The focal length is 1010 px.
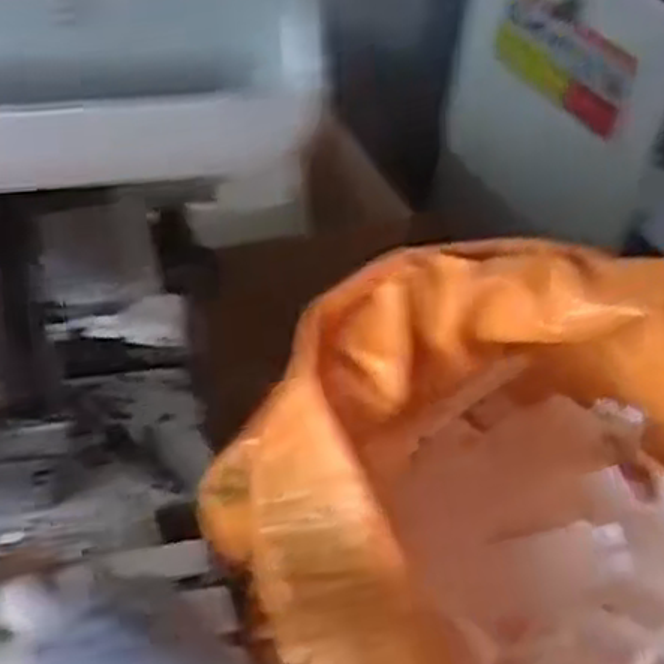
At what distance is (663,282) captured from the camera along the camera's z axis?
47.9 cm

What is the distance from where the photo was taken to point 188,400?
0.65m

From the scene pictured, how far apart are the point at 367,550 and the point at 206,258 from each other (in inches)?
17.01

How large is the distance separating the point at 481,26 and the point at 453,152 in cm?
21.5

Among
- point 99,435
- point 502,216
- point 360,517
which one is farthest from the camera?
point 502,216

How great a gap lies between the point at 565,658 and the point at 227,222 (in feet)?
2.67

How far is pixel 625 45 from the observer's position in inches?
49.90

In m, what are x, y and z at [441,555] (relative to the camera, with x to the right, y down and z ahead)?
(0.072, 0.147, 0.652)

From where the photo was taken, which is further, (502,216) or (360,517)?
(502,216)

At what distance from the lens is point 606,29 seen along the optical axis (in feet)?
4.21

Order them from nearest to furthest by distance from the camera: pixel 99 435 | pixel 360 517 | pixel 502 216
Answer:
pixel 360 517
pixel 99 435
pixel 502 216

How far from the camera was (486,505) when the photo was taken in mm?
658

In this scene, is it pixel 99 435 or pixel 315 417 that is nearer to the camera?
pixel 315 417

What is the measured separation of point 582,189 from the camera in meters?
1.44

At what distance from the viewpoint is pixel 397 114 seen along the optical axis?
1.87m

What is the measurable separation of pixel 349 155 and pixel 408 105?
495 millimetres

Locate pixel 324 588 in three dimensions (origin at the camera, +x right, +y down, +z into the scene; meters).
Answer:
(-0.003, 0.116, 0.442)

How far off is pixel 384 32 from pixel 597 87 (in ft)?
1.87

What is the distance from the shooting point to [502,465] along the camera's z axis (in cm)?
66.2

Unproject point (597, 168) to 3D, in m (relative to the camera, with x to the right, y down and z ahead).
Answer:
(0.341, -0.202, 1.396)

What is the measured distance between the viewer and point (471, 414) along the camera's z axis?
665 mm

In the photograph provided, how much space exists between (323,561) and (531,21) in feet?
3.59

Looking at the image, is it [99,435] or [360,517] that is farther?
[99,435]
